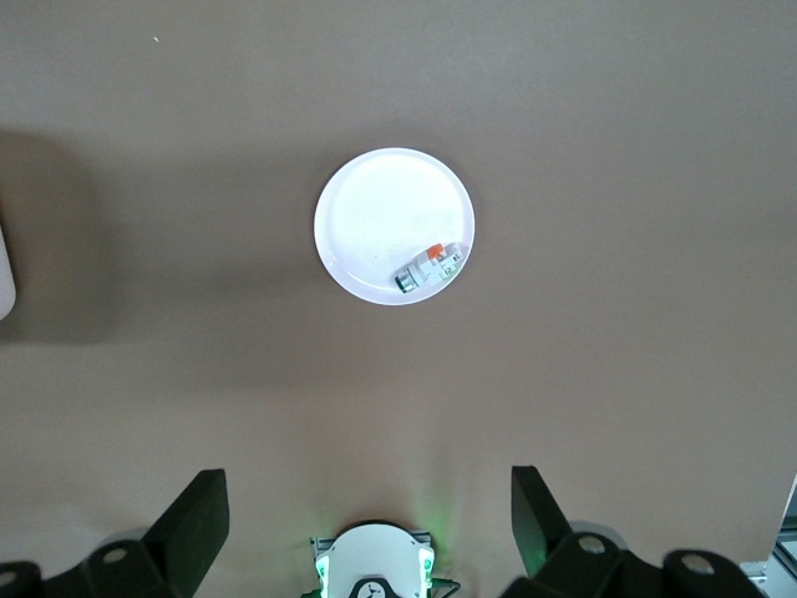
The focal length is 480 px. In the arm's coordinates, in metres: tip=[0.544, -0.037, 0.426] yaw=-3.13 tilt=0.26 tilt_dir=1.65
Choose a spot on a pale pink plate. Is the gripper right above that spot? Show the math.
Pale pink plate: pixel (372, 224)
Going straight down, the gripper lands at: (380, 216)
Offset right in the picture ≈ -0.009 m
Offset up in the picture ≈ -0.010 m
Picture right, in the arm's axes = (cos(yaw), sin(yaw)) = (cos(-3.13), sin(-3.13)) = (-1.000, -0.012)
Picture up, in the arm's axes = (-sin(yaw), cos(yaw)) = (0.012, -1.000)
Move = offset right · picture right + offset up · picture up = -0.009 · (-1.000, -0.012) + (-0.010) · (0.012, -1.000) = (0.009, 0.010) m
New position = tip + move = (0.544, -0.037) + (0.009, 0.010) = (0.553, -0.027) m
Length of the move = √(0.009² + 0.010²) = 0.013 m
Lined up (within 0.02 m)? 0.013 < 0.02, so yes
